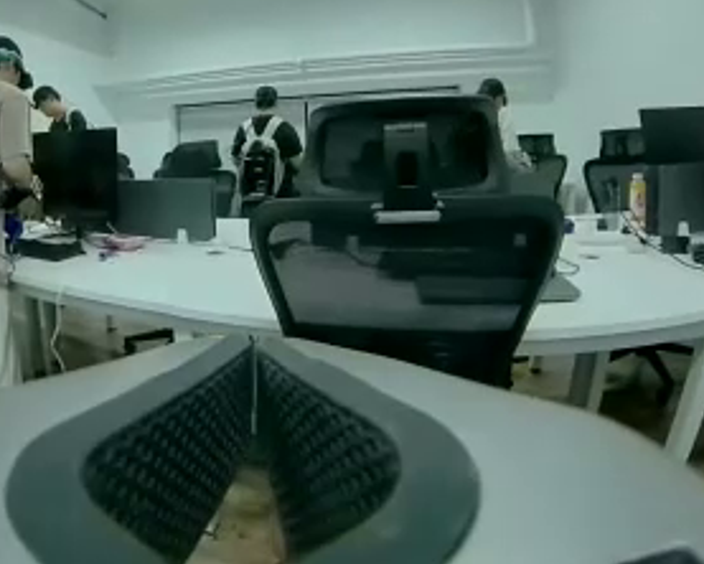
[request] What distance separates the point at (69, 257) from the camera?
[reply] Around 1095mm
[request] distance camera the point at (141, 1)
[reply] Around 3440mm
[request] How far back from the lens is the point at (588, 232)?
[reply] Around 1450mm
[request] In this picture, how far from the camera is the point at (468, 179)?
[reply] Around 596mm
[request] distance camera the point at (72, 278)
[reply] Around 921mm
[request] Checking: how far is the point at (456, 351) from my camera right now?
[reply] Around 770mm
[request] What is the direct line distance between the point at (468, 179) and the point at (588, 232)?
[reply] Around 1118mm
